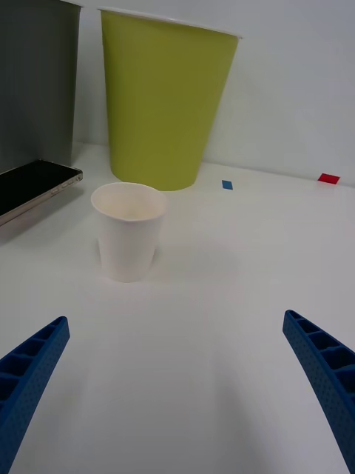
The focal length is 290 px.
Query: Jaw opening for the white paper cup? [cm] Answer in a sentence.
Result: My estimate is 6 centimetres.
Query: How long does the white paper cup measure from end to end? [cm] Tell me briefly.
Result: About 10 centimetres, I think.
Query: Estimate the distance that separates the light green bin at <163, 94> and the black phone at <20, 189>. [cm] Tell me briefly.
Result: 22 centimetres or so.
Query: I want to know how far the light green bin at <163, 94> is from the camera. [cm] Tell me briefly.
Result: Maybe 38 centimetres.
